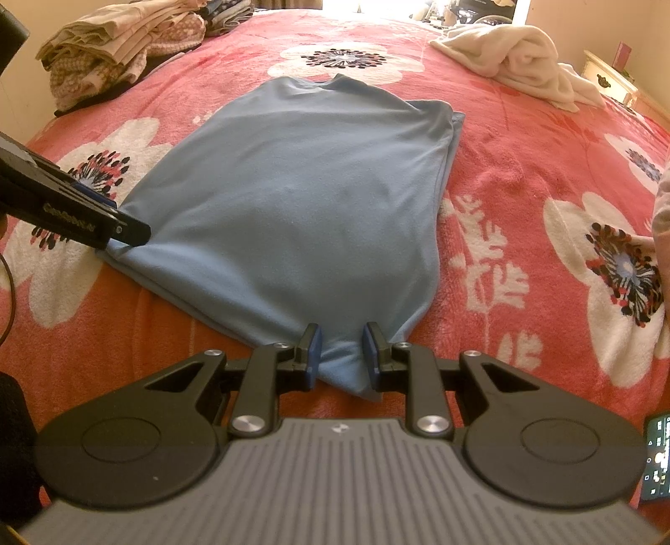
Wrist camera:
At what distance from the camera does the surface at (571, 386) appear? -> About 14.2 centimetres.
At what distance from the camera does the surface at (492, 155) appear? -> About 26.3 centimetres.
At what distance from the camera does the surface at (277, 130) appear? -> About 23.6 centimetres.
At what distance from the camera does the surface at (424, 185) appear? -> About 19.6 centimetres.
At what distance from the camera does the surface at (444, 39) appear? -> About 51.1 centimetres.
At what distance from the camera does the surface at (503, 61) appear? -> About 41.6 centimetres.
